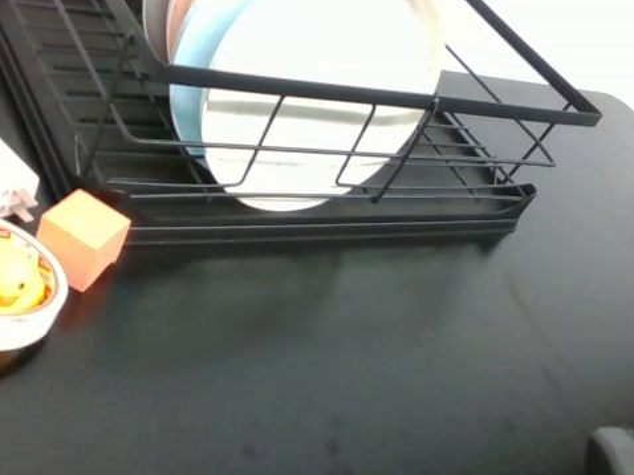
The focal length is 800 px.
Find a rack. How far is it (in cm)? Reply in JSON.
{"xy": [129, 154], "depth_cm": 56.9}
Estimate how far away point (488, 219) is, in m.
0.738
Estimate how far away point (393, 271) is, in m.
0.629
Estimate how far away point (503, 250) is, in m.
0.726
